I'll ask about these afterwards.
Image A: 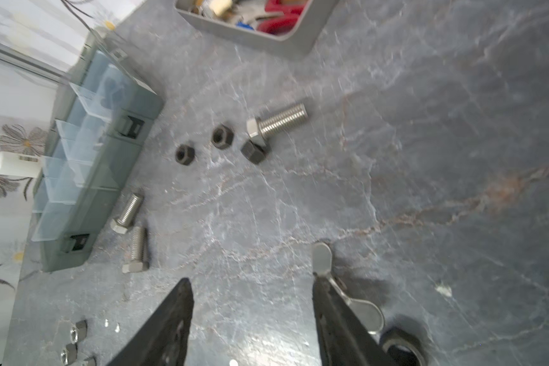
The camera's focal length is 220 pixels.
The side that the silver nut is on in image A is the left.
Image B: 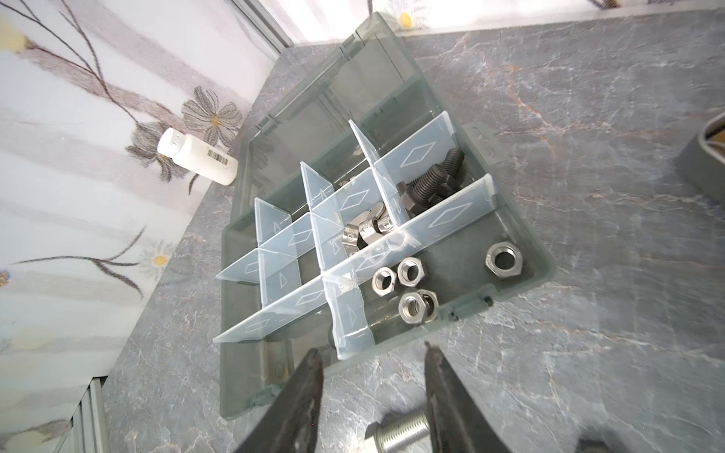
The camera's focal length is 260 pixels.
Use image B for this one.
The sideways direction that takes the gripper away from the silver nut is left.
